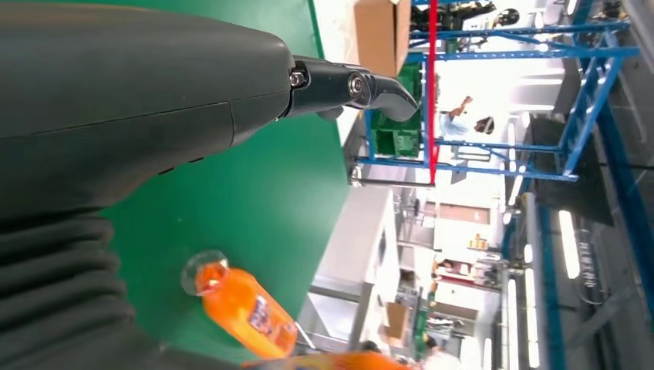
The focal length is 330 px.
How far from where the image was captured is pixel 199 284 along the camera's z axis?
1.303ft

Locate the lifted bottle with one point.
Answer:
(243,308)
